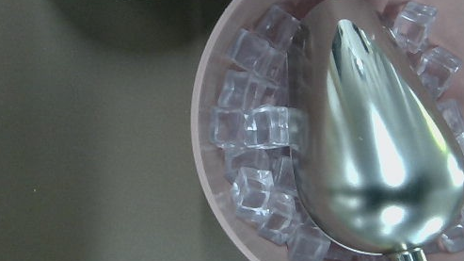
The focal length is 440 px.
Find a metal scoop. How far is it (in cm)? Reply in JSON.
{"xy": [379, 171], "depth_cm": 22.8}
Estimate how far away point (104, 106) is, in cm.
30.7
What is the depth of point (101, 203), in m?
0.307
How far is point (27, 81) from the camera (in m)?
0.301
